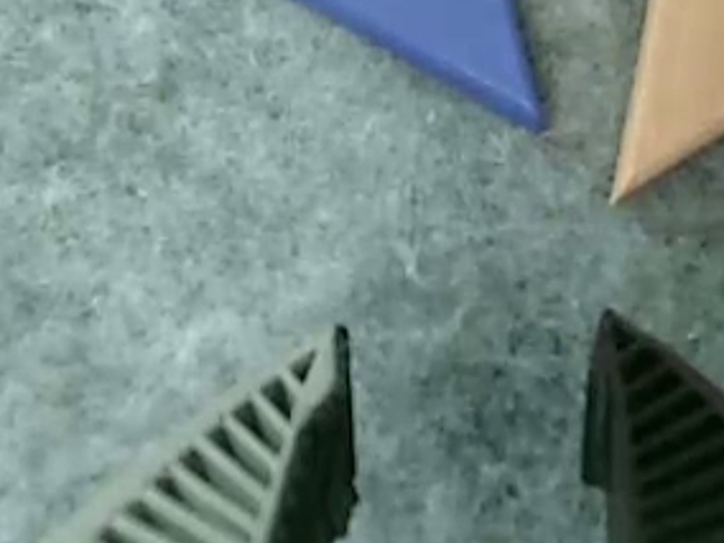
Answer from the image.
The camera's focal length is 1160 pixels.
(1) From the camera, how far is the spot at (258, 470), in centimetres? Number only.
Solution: 10.8
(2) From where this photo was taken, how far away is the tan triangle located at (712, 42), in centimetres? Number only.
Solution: 14.8
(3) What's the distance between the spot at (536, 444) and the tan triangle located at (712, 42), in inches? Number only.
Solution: 2.3
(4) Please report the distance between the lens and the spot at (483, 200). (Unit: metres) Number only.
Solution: 0.158
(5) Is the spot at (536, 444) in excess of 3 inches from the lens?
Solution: Yes
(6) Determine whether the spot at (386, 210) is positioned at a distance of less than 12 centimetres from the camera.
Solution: No
